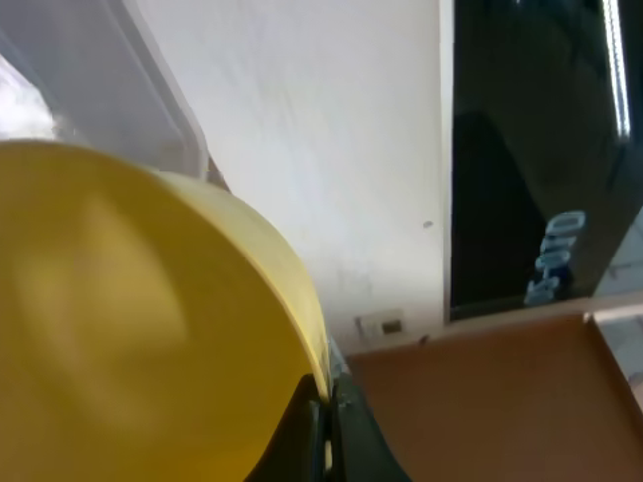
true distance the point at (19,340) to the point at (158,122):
250 mm
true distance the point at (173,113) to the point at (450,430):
1070 mm
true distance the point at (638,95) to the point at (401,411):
906 mm
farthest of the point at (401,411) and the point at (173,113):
the point at (401,411)
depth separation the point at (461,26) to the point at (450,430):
572 mm
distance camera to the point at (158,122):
343 mm
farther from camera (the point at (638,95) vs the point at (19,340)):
the point at (638,95)
